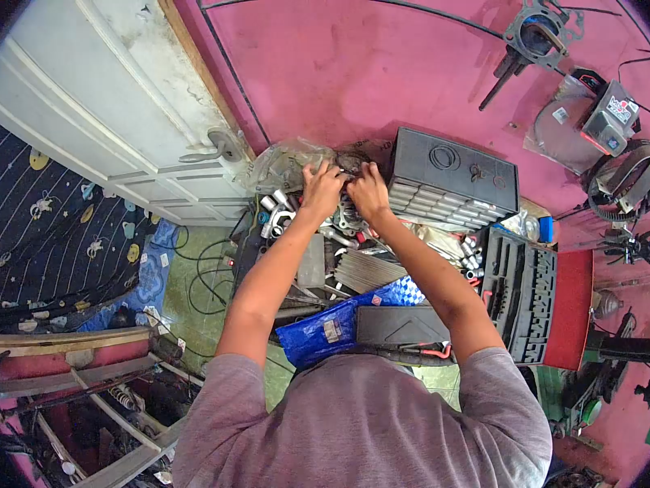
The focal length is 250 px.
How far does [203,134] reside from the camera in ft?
1.653

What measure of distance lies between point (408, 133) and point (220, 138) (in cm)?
41.8

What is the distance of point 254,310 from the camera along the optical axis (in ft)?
1.126

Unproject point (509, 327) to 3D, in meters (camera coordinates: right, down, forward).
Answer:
(0.528, 0.241, 0.545)

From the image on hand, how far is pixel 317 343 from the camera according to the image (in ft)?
1.818

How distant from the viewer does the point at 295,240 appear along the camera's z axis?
1.485 feet

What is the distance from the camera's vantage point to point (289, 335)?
542 millimetres

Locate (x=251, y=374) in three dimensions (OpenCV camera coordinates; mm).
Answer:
(-89, 156, 263)

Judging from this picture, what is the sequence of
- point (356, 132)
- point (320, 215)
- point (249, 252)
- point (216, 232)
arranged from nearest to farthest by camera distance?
1. point (320, 215)
2. point (356, 132)
3. point (249, 252)
4. point (216, 232)

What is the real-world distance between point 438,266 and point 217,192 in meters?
0.850

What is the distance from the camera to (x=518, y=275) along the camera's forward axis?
574mm

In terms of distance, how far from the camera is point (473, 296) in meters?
0.315

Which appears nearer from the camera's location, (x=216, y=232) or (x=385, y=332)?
(x=385, y=332)

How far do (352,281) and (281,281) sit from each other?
0.762ft

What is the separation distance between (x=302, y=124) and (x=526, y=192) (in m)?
0.689

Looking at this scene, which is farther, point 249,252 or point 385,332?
point 249,252

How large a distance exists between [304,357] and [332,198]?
1.211 feet

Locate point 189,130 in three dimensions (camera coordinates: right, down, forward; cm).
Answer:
(-32.4, -27.0, 49.0)

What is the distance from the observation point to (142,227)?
4.575ft

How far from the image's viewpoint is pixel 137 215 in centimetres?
127.9

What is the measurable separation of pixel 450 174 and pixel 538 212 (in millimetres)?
459

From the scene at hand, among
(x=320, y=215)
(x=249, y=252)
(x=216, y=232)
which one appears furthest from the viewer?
(x=216, y=232)
